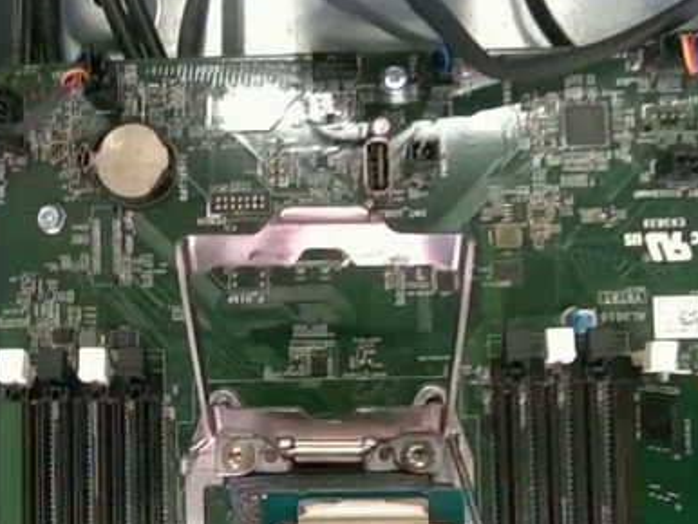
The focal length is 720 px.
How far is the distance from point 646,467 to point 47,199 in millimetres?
171

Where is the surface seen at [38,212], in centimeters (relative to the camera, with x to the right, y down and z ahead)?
(-8.5, -1.4, 19.4)

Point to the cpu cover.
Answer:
(293, 244)

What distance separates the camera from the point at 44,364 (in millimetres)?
174

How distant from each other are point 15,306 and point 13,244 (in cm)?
1.7

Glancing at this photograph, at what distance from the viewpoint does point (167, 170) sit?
0.191m

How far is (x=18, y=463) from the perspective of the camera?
0.600ft

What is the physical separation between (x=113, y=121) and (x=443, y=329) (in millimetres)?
107

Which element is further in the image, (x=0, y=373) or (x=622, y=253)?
(x=622, y=253)

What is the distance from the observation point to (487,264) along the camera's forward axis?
19.4 cm

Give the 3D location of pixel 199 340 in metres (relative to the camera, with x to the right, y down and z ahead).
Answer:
(-0.040, 0.021, 0.189)

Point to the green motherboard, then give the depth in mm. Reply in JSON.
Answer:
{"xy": [617, 232], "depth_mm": 196}

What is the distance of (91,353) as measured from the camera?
6.77 inches

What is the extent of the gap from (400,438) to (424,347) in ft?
0.082

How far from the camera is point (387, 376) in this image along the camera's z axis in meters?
0.190

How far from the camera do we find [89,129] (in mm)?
197

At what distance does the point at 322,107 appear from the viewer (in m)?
0.199

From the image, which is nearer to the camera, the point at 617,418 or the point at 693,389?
the point at 693,389

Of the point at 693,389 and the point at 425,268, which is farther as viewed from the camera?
the point at 425,268
